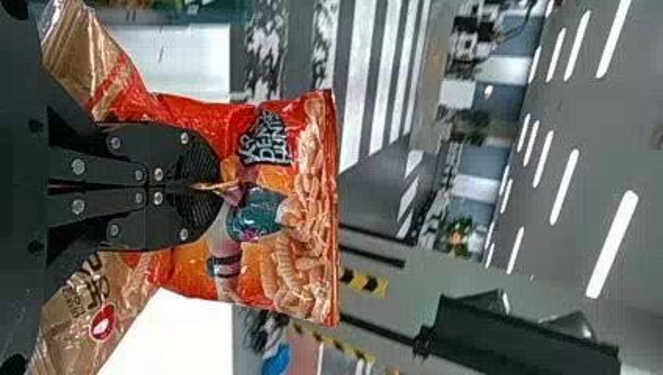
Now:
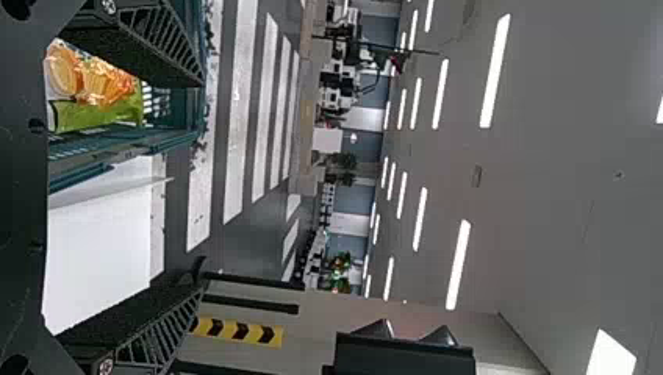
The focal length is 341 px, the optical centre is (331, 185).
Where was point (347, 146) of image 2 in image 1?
[480, 101]
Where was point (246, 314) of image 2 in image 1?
[352, 262]
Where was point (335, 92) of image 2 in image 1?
[471, 39]
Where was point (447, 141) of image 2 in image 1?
[618, 93]
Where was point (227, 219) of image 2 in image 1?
[342, 169]
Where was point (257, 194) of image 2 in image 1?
[375, 148]
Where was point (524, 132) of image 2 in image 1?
out of view
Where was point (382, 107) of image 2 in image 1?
[529, 54]
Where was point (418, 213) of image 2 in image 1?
[562, 181]
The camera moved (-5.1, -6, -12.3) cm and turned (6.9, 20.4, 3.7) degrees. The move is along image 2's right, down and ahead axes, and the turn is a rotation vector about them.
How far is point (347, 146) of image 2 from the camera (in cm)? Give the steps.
Same point in image 1: (480, 101)
Lens distortion: small
With the camera's turn undone = (480, 101) rotated by (-6.9, -20.4, -3.7) degrees = (345, 144)
Shift in x = 345 − 347 = -2 px, too small to triangulate
Depth ≈ 1320.2 cm
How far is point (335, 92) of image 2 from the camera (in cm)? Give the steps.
Same point in image 1: (471, 39)
Lens distortion: small
With the camera's turn undone = (471, 39) rotated by (-6.9, -20.4, -3.7) degrees = (332, 90)
Shift in x = 332 − 335 = -3 px, too small to triangulate
Depth ≈ 900.9 cm
